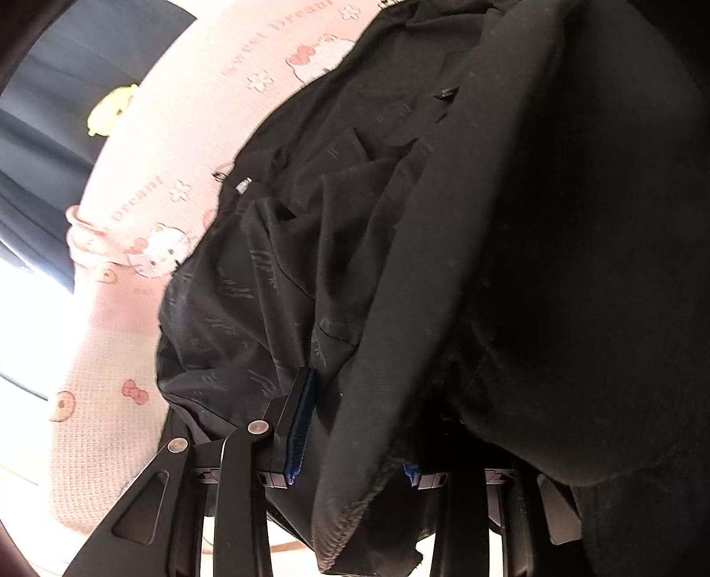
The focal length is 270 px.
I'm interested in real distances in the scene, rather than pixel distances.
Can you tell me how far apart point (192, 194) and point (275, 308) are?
0.599 m

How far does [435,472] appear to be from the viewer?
0.193 ft

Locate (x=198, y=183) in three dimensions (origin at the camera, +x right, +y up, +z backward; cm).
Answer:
(-37.0, 27.8, -53.7)

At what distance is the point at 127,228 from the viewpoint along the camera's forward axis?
20.22 inches

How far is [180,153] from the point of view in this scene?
19.10 inches

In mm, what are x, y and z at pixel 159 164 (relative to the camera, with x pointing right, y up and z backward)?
(-470, 328, -480)

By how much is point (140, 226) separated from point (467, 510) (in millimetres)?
786

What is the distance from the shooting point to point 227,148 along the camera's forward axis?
51.8 centimetres

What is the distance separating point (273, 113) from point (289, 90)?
0.113 m

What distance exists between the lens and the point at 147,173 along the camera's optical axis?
481 mm

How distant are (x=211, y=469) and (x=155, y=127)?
0.733 m

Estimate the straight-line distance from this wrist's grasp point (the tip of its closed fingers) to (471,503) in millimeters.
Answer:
90

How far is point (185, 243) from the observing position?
1.928 feet

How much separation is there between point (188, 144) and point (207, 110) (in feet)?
0.304

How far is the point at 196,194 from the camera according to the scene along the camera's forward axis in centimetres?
54.8

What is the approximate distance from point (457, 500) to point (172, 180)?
2.417 feet

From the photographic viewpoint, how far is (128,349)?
0.381m

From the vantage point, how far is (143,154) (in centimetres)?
45.2

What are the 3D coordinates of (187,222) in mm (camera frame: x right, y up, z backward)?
(-414, 191, -573)
